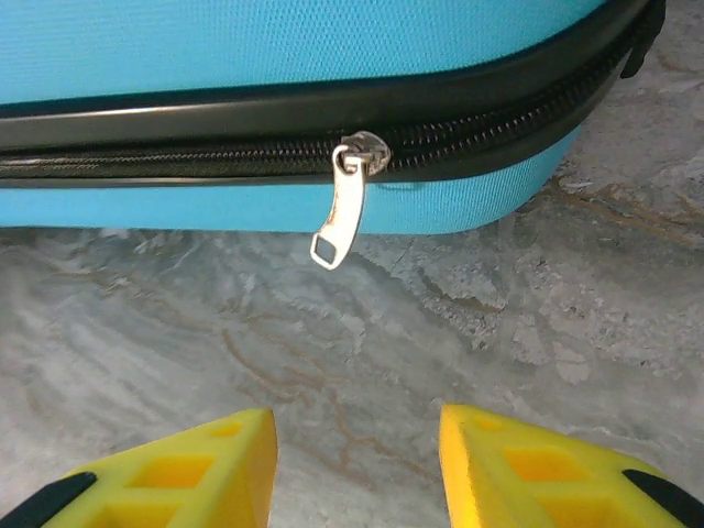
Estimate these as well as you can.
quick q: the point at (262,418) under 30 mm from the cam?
no
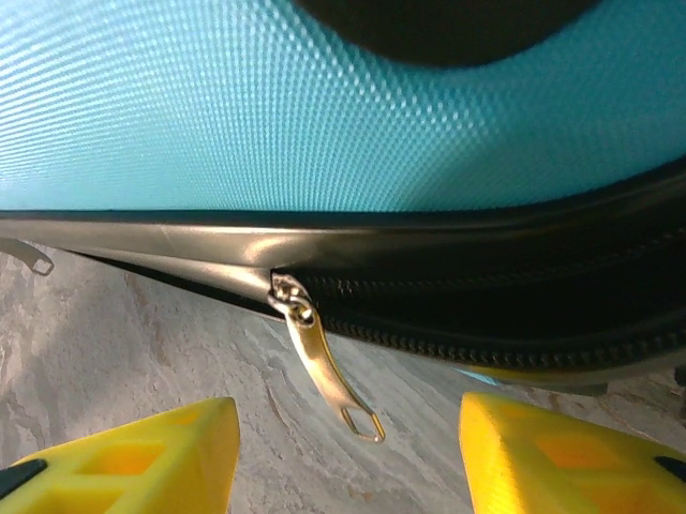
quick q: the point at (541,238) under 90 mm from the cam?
yes
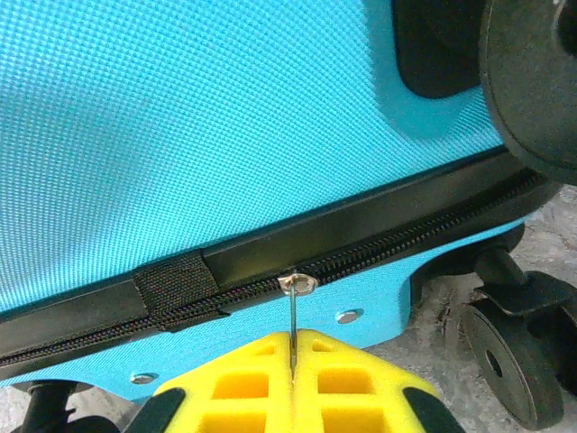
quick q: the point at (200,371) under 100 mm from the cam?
yes
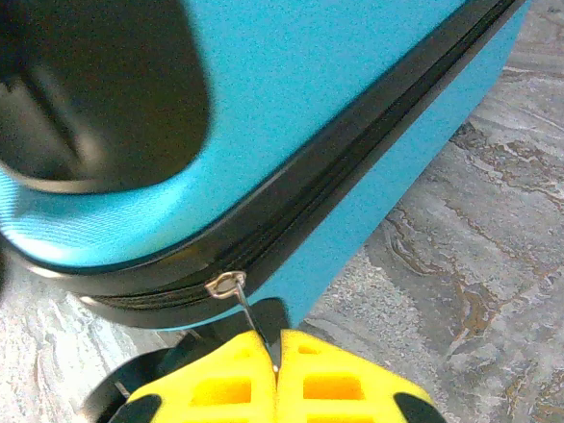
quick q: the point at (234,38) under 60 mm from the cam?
no
